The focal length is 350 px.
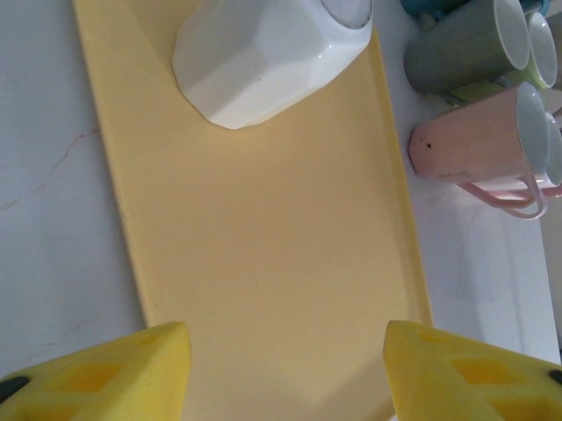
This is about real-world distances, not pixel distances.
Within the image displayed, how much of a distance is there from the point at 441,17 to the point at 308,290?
1.125 feet

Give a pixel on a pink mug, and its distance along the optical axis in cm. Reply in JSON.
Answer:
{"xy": [475, 137], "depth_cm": 31.2}

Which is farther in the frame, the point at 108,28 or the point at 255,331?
the point at 255,331

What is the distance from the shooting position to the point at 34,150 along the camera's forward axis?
0.583ft

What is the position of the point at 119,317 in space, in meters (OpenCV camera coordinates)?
(-0.092, 0.061, 0.195)

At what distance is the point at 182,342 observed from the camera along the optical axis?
0.088 m

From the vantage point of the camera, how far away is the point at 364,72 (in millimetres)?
342

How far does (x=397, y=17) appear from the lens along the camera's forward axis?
0.392 meters

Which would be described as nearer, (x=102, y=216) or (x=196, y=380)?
(x=102, y=216)

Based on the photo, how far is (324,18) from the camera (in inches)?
6.13

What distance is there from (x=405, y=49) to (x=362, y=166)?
6.73 inches

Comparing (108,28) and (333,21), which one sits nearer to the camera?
(333,21)

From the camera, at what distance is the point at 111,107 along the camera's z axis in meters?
0.200

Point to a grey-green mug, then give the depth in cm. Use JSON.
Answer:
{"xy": [457, 48], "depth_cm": 33.7}

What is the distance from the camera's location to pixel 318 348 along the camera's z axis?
0.909ft

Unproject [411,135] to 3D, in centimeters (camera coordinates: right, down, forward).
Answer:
(14.5, -8.3, 38.5)

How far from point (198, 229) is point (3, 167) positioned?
10.7cm

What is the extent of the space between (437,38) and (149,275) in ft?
1.163

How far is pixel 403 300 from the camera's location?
348 mm
